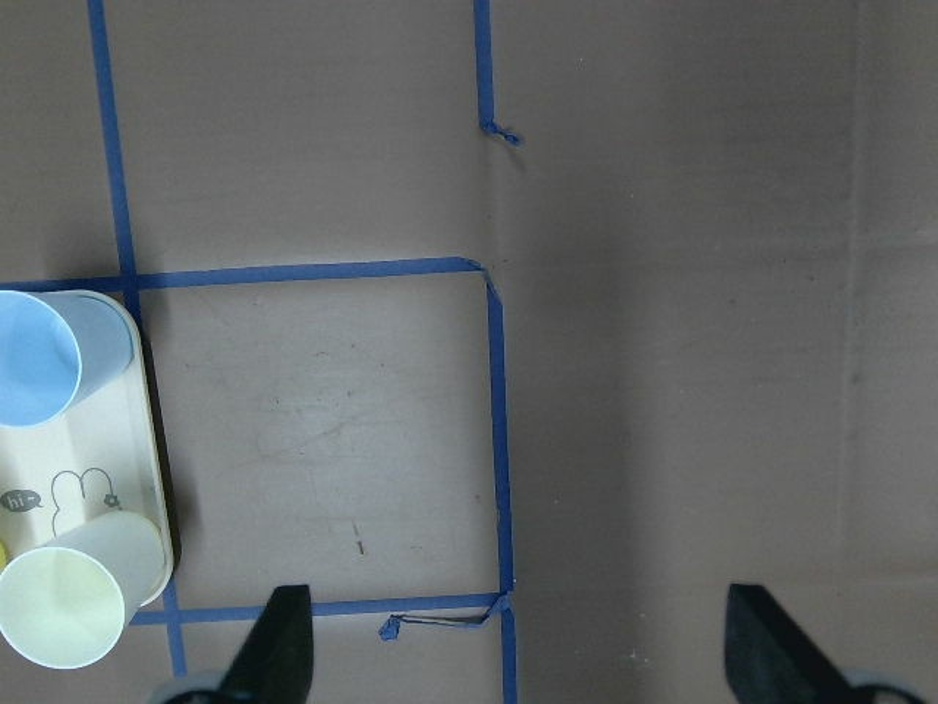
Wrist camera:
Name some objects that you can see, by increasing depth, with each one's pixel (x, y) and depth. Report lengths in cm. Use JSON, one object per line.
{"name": "white plastic cup", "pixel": [66, 602], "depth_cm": 44.3}
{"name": "white plastic cup", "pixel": [59, 348], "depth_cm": 45.3}
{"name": "white rectangular tray", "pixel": [100, 455], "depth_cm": 46.7}

